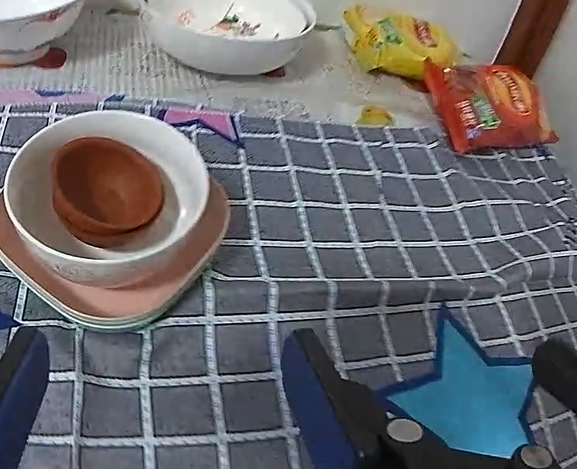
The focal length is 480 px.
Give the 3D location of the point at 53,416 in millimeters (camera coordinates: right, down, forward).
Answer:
(-128, 106, 234)

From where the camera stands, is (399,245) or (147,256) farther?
(399,245)

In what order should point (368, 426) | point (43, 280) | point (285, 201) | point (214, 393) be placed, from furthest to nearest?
point (285, 201) → point (214, 393) → point (43, 280) → point (368, 426)

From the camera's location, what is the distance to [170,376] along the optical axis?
0.28 m

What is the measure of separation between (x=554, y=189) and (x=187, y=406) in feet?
1.65

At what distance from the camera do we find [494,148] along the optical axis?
556 millimetres

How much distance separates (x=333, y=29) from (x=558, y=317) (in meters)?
0.47

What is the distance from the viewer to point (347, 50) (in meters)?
0.60

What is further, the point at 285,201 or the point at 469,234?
the point at 469,234

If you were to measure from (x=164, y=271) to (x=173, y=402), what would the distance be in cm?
8.0

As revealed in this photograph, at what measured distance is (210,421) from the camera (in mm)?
269

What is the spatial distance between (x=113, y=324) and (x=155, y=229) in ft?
0.21

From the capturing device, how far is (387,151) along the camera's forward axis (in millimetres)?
475

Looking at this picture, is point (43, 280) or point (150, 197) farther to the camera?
point (150, 197)

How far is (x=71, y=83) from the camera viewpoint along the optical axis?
0.42 meters

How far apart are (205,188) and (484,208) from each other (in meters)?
0.31

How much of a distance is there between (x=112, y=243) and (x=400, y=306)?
0.22 meters

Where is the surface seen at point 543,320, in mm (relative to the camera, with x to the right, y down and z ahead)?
(245, 79, 401)

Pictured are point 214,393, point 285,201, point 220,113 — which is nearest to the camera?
point 214,393

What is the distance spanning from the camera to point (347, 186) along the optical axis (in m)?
0.43

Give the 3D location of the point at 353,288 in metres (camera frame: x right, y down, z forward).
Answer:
(0.048, 0.038, 0.344)

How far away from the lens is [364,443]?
8.0cm

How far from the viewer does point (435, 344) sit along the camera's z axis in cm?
35.3
